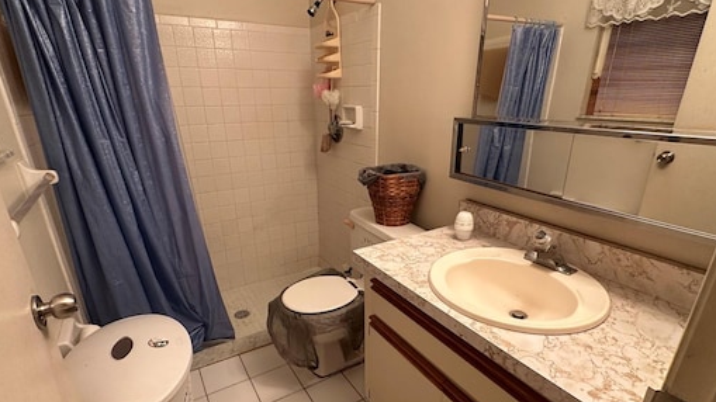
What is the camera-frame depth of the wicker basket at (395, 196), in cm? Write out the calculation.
Edges: (367, 188), (422, 188)
Actual span parallel to the image plane ≈ 23.7 cm
Span in pixels = 422 - 367 = 55 px
Focal length ≈ 350 px
Depth = focal length × actual span / span in pixels = 350 × 23.7 / 55 = 150.8 cm
